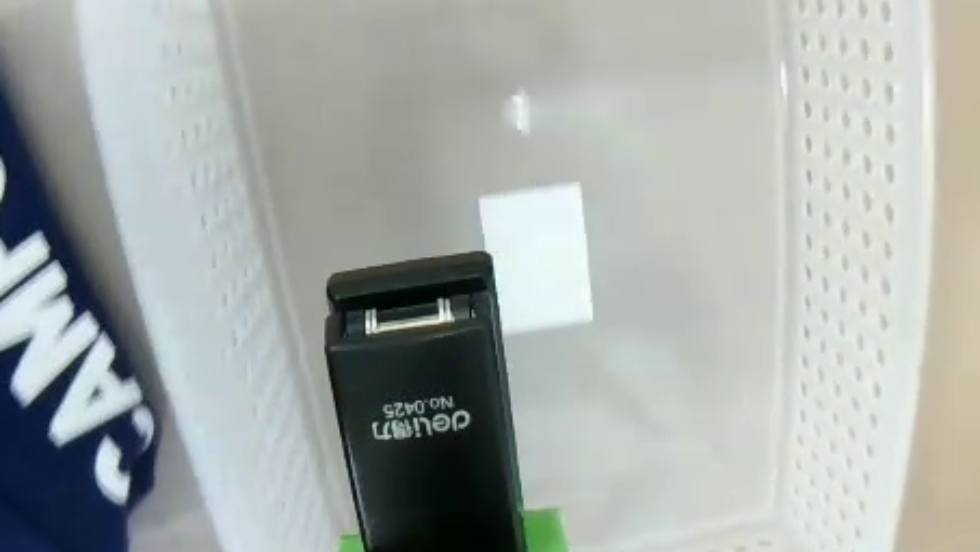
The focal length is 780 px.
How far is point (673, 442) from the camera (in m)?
0.305
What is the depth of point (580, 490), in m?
0.309
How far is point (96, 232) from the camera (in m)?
0.252
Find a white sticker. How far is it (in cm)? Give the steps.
Location: (533, 228)
Opposite edges: (528, 188), (548, 328)
Span in the image = √((548 - 528)² + (328 - 188)²) = 141 px
Physical span ≈ 5.1 cm
Depth = focal length · physical span / span in the image = 780 · 5.1 / 141 = 28.2 cm
